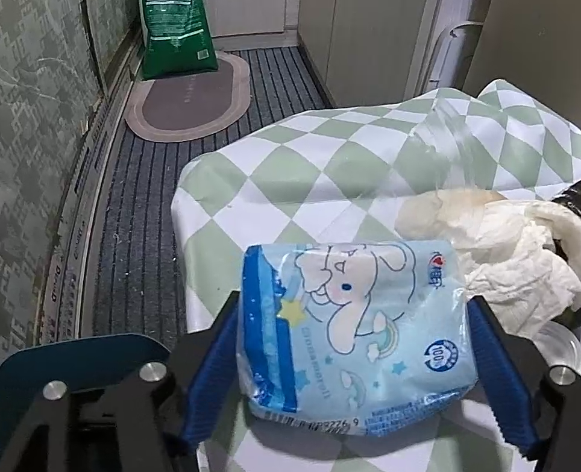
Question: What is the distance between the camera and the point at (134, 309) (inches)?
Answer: Somewhere near 24.6 in.

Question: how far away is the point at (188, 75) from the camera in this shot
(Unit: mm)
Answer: That's 1127 mm.

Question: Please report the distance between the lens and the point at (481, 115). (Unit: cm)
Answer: Estimated at 21.4 cm.

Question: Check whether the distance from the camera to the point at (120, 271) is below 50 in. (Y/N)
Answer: Y.

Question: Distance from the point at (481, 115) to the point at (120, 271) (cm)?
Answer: About 66.7 cm.

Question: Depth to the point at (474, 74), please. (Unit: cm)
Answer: 44.4 cm from the camera.

